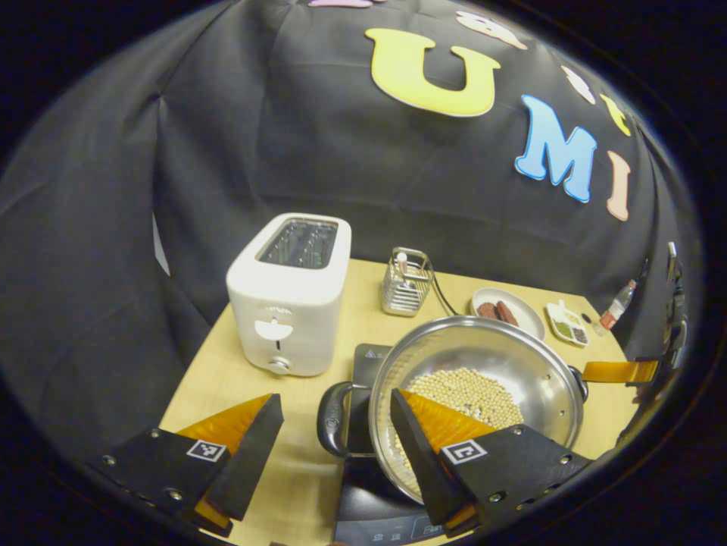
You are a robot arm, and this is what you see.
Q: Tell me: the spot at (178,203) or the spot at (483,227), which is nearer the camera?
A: the spot at (178,203)
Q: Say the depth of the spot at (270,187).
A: 37.7 cm
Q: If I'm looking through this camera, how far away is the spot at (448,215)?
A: 42.2 cm
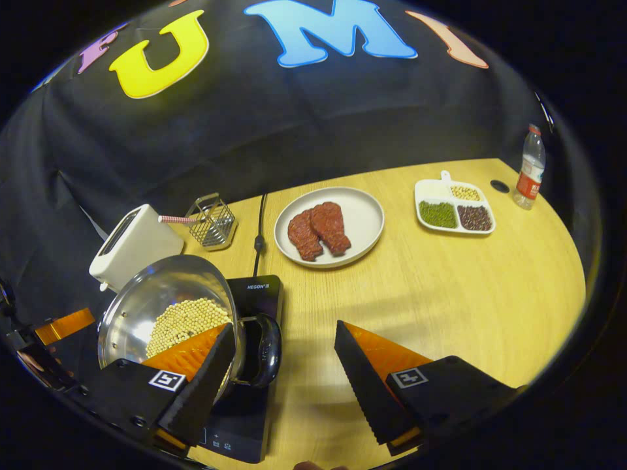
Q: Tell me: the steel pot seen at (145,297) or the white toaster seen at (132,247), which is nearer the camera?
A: the steel pot
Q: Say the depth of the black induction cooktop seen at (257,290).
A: 27.7 cm
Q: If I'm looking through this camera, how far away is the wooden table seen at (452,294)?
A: 24.3 cm
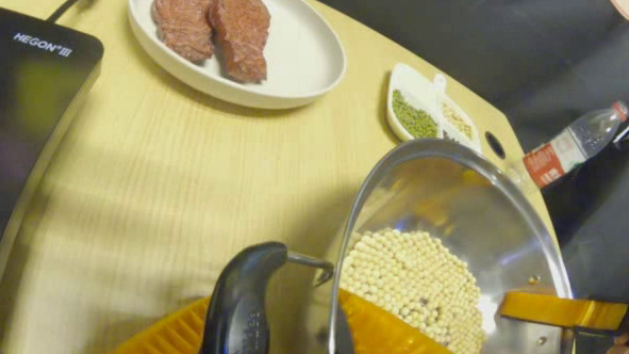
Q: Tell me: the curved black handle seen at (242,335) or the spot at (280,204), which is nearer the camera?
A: the curved black handle seen at (242,335)
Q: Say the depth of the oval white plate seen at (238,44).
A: 24.9 cm
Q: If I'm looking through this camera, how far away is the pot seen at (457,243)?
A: 28.3 cm
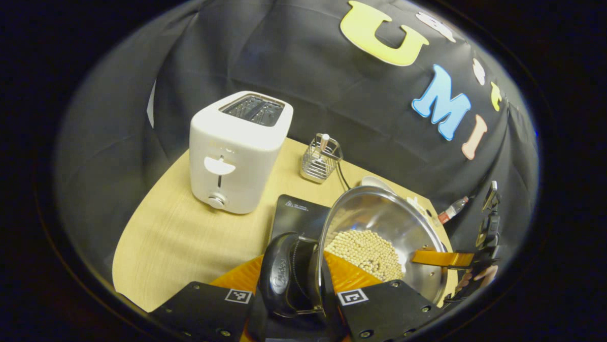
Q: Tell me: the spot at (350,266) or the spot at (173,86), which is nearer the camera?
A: the spot at (350,266)
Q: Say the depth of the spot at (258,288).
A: 7.6 cm
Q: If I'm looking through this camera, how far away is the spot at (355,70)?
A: 31.7 cm
